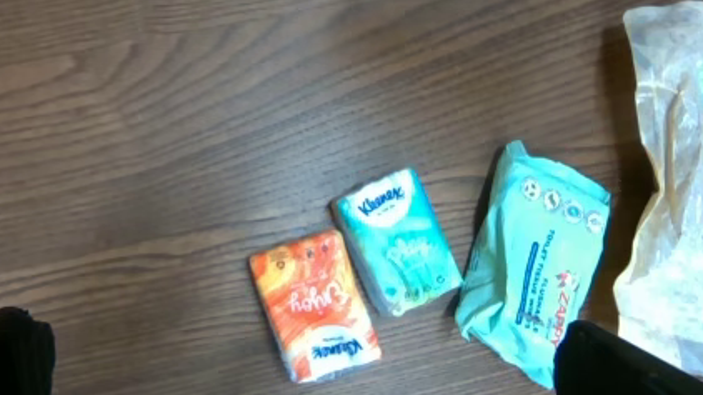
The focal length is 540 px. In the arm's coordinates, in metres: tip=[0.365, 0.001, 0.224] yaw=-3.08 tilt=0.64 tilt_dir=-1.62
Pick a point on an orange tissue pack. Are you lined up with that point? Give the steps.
Orange tissue pack: pixel (304, 272)
Spot straight below the gripper: (268, 278)
Offset right in the image ≈ 0.019 m
Offset up in the image ≈ 0.004 m
Image right, in the arm's axes = (cos(yaw), sin(yaw)) = (cos(-3.08), sin(-3.08)) = (-0.998, -0.062)
Image up, in the arm's axes = (-sin(yaw), cos(yaw)) = (0.062, -0.998)
Move = offset right * image right + offset up * image up = 0.019 * (-0.998, -0.062) + 0.004 * (0.062, -0.998) = (-0.019, -0.005) m
New position = tip + move = (0.365, 0.001) + (-0.019, -0.005) = (0.346, -0.004) m
Length of the move = sqrt((-0.019)^2 + (-0.005)^2) = 0.01965 m
Lined up (within 0.02 m)? 0.01965 < 0.02, so yes
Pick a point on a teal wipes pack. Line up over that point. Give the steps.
Teal wipes pack: pixel (537, 249)
Spot straight below the gripper: (268, 278)
Offset right in the image ≈ 0.156 m
Offset up in the image ≈ 0.017 m
Image right, in the arm's axes = (cos(yaw), sin(yaw)) = (cos(-3.08), sin(-3.08)) = (-0.998, -0.062)
Image up, in the arm's axes = (-sin(yaw), cos(yaw)) = (0.062, -0.998)
Move = offset right * image right + offset up * image up = 0.156 * (-0.998, -0.062) + 0.017 * (0.062, -0.998) = (-0.155, -0.027) m
New position = tip + move = (0.365, 0.001) + (-0.155, -0.027) = (0.210, -0.026) m
Length of the move = sqrt((-0.155)^2 + (-0.027)^2) = 0.157 m
Lined up before the move (within 0.02 m)? 0.157 >= 0.02, so no
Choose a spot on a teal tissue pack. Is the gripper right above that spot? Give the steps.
Teal tissue pack: pixel (385, 215)
Spot straight below the gripper: (268, 278)
Offset right in the image ≈ 0.065 m
Offset up in the image ≈ 0.035 m
Image right, in the arm's axes = (cos(yaw), sin(yaw)) = (cos(-3.08), sin(-3.08)) = (-0.998, -0.062)
Image up, in the arm's axes = (-sin(yaw), cos(yaw)) = (0.062, -0.998)
Move = offset right * image right + offset up * image up = 0.065 * (-0.998, -0.062) + 0.035 * (0.062, -0.998) = (-0.063, -0.039) m
New position = tip + move = (0.365, 0.001) + (-0.063, -0.039) = (0.302, -0.038) m
Length of the move = sqrt((-0.063)^2 + (-0.039)^2) = 0.074 m
Lined up (within 0.02 m)? 0.074 >= 0.02, so no
